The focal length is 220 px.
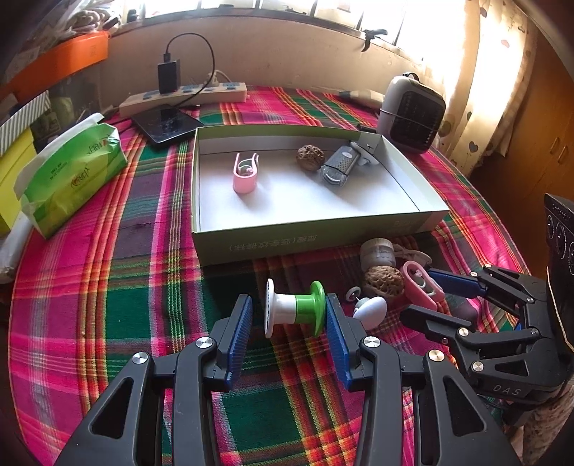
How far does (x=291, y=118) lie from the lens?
0.321 m

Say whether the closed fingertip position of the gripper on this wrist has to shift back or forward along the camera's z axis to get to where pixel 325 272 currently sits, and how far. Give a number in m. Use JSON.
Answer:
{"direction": "forward", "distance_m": 0.030}

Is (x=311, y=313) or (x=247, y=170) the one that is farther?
(x=247, y=170)

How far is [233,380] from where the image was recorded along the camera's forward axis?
0.069 meters

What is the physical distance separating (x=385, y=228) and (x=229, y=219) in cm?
12.8

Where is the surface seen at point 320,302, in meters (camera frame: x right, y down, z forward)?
(0.017, 0.030, 0.112)

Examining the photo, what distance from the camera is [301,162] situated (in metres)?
0.221

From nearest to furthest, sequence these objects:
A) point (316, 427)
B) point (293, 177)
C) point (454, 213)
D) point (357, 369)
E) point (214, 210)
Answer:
point (357, 369) < point (316, 427) < point (214, 210) < point (293, 177) < point (454, 213)

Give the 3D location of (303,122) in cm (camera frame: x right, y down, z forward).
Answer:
(2.7, -19.7, 32.0)

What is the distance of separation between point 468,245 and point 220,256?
292 millimetres

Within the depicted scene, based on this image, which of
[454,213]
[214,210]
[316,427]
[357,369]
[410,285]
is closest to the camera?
[357,369]

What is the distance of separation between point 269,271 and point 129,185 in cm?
17.2

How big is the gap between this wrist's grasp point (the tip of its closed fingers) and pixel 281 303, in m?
0.020

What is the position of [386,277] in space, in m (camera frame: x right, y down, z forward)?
(0.067, 0.023, 0.136)

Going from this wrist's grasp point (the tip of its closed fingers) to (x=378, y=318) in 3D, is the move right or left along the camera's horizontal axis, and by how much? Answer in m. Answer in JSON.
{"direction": "right", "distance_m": 0.059}

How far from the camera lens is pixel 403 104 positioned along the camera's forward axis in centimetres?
26.0

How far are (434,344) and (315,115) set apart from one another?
395 millimetres

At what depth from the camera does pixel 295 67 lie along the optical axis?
44.4 cm

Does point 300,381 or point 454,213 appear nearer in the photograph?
point 300,381

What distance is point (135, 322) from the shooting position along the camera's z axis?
0.113m

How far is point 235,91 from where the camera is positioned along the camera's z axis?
32.6cm

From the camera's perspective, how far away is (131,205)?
0.548 ft

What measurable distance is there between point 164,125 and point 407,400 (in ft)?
1.314

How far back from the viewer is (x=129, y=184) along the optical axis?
18.1 cm

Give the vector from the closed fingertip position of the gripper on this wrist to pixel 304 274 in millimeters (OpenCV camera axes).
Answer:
(13, -13, 26)

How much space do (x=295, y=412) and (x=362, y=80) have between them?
737mm

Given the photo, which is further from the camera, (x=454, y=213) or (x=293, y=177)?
(x=454, y=213)
